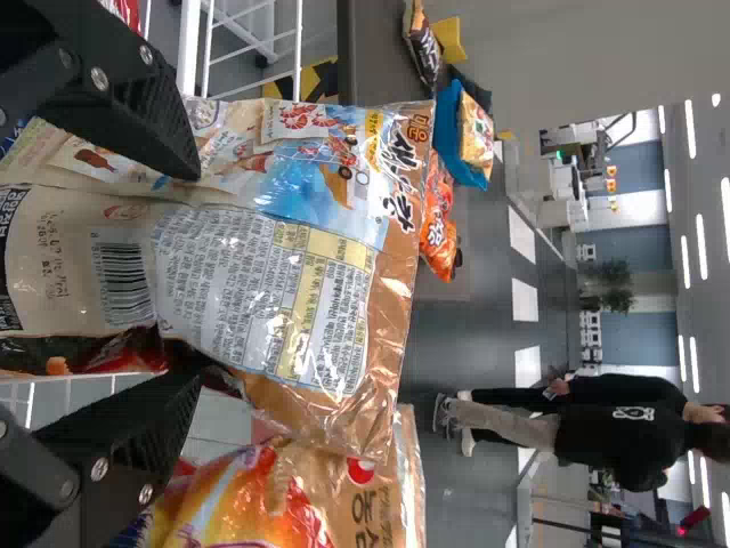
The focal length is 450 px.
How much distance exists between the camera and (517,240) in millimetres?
5953

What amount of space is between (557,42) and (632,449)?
81.87 inches

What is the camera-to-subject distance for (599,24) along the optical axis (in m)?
1.30

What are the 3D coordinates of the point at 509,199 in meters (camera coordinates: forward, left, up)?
(5.683, -1.760, 0.915)

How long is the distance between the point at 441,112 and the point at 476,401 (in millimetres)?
2685

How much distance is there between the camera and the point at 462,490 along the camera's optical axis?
3500 millimetres

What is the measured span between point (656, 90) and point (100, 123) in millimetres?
1842

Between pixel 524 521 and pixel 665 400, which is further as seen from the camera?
pixel 524 521

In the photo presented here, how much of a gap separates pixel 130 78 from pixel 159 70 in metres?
0.01

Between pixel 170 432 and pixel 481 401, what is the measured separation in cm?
349.7

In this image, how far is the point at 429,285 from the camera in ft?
3.71

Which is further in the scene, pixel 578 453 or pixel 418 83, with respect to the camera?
pixel 578 453

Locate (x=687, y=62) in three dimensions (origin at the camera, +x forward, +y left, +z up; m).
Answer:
(1.393, -0.992, 0.656)

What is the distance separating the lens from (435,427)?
313.1cm

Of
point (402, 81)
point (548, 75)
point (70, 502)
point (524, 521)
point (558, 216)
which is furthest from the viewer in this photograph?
point (558, 216)

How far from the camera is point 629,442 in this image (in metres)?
2.37

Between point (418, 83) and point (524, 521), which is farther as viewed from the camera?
point (524, 521)

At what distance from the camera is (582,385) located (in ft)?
9.86

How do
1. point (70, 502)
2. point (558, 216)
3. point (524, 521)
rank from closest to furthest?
point (70, 502)
point (524, 521)
point (558, 216)

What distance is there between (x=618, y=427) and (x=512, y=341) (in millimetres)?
2915

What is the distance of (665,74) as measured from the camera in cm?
145.1

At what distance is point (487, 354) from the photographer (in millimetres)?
4432

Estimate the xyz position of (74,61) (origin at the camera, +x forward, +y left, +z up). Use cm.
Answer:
(11.0, 7.3, 5.2)
